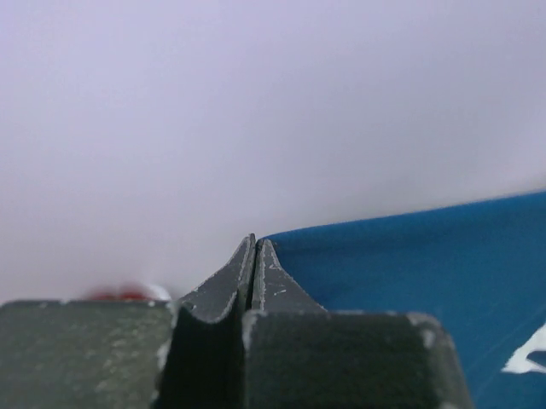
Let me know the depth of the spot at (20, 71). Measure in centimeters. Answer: 28.7
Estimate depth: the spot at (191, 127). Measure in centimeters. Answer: 30.6
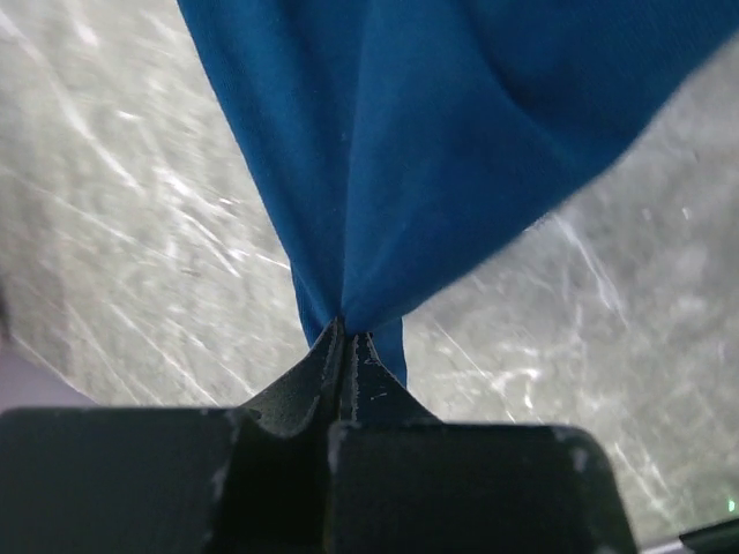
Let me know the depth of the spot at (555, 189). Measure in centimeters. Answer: 14.4
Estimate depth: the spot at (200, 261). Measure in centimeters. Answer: 21.8
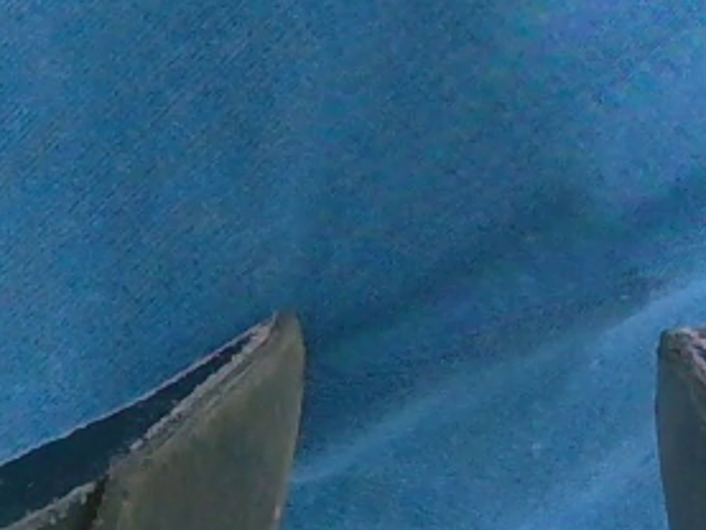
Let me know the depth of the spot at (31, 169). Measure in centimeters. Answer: 14.2
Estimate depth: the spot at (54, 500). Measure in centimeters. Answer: 8.7
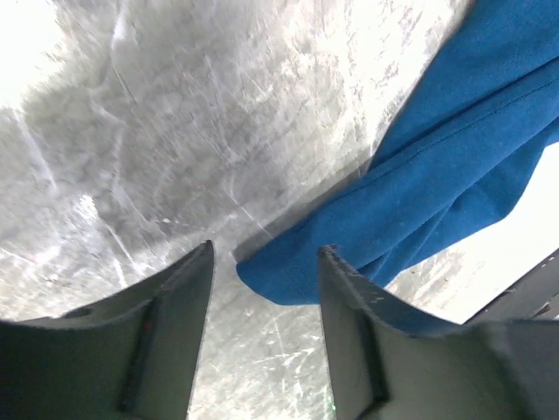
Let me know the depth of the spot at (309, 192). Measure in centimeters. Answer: 17.9
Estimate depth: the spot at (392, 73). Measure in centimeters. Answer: 16.7
